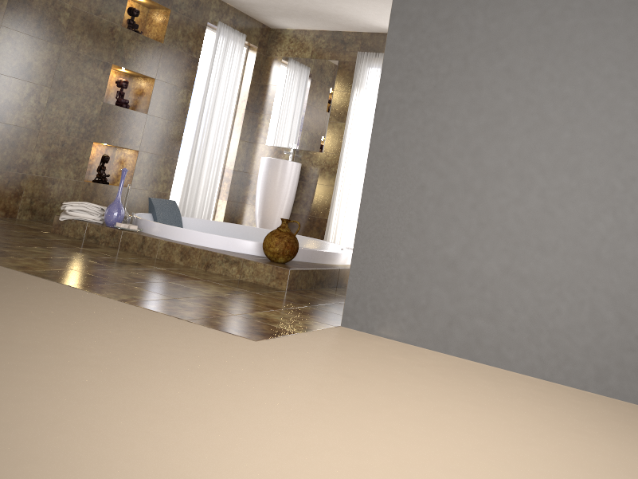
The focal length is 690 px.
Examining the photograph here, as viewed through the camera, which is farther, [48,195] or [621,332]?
[48,195]

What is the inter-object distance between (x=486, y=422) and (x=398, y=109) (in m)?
1.56

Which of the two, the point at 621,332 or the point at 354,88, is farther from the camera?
the point at 354,88

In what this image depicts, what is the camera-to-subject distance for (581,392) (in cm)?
287

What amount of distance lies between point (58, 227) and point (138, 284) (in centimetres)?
189

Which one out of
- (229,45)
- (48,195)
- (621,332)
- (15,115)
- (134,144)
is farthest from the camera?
(229,45)

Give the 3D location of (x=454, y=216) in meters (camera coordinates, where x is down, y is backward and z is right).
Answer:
(-0.10, -3.16, 0.61)

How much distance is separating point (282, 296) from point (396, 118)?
1271mm

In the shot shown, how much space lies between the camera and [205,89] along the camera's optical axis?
7.29 metres

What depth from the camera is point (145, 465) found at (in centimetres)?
150

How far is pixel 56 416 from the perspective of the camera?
1674 millimetres

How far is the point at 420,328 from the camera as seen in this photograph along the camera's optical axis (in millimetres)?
3224

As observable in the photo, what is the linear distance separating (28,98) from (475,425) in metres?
4.63

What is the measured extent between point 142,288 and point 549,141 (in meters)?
2.01

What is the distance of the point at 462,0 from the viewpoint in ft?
10.3

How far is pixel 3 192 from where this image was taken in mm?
5536

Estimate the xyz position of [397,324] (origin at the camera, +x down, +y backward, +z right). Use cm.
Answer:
(37, -328, 35)

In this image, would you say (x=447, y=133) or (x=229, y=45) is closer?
(x=447, y=133)

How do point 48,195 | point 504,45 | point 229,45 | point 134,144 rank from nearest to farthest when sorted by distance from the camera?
point 504,45, point 48,195, point 134,144, point 229,45

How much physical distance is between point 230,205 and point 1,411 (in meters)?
6.61

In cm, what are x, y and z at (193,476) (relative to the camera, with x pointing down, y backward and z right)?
(43, -149, -24)

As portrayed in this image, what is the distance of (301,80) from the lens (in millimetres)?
7955

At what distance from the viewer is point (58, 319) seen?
2.58m
